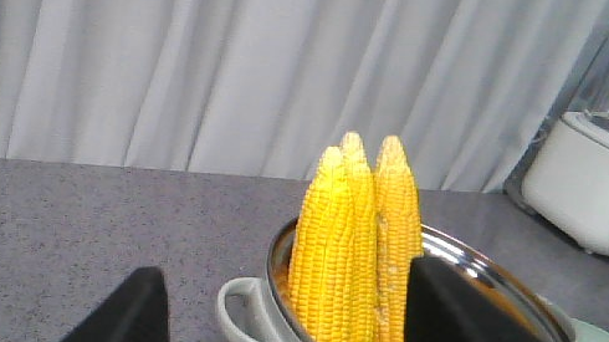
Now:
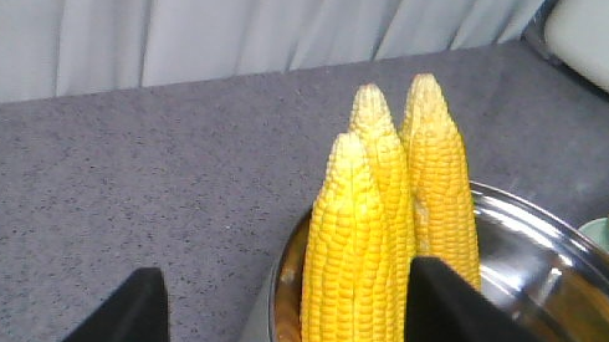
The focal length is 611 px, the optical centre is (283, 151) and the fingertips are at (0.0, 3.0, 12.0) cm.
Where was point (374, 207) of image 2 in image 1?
[345, 190]
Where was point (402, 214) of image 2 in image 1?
[367, 216]
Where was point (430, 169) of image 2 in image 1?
[390, 195]
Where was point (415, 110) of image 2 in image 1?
[383, 157]
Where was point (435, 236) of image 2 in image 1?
[391, 243]
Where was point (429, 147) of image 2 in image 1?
[390, 180]
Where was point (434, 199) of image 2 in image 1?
[392, 216]
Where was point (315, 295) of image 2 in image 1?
[300, 245]
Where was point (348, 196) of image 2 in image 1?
[329, 181]
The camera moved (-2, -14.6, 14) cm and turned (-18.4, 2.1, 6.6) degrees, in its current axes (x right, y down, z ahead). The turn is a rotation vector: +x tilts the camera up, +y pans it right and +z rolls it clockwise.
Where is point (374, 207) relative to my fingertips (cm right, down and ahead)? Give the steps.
Match in image 1: (345, 190)
Lens distortion: small
Corrected for the turn = (345, 190) rotated by (18.4, -2.1, -6.6) degrees = (317, -16)
Parallax in y = -16 - 207 = -223 px
Pixels from centre = -16 - 151 = -167 px
Depth = (focal length · move down - pixels from centre · move ahead) / parallax = (611 · (-14.6) - (-167) · 14) / (-223) = (-8920.6 - (-2338)) / (-223) = -6582.6 / (-223) = 29.5 cm
Right of the camera = (x - centre x) · depth / focal length = (374 - 283) · 29.5 / 611 = 4.4 cm
Down from the camera = (y - centre y) · depth / focal length = (207 - 151) · 29.5 / 611 = 2.7 cm
From the fingertips = (right, down, depth) - fingertips = (4.4, 2.7, 29.5) - (0.0, 3.0, 12.0) = (4.4, -0.3, 17.5) cm
Would the fingertips close on that exact spot? no
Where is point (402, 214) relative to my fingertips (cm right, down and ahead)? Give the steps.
Match in image 1: (367, 216)
Lens distortion: small
Corrected for the turn = (367, 216) rotated by (18.4, -2.1, -6.6) degrees = (341, 9)
Parallax in y = 9 - 214 = -205 px
Pixels from centre = 9 - 151 = -142 px
Depth = (focal length · move down - pixels from centre · move ahead) / parallax = (611 · (-14.6) - (-142) · 14) / (-205) = (-8920.6 - (-1988)) / (-205) = -6932.6 / (-205) = 33.8 cm
Right of the camera = (x - centre x) · depth / focal length = (402 - 283) · 33.8 / 611 = 6.6 cm
Down from the camera = (y - centre y) · depth / focal length = (214 - 151) · 33.8 / 611 = 3.5 cm
From the fingertips = (right, down, depth) - fingertips = (6.6, 3.5, 33.8) - (0.0, 3.0, 12.0) = (6.6, 0.5, 21.8) cm
Would the fingertips close on that exact spot? no
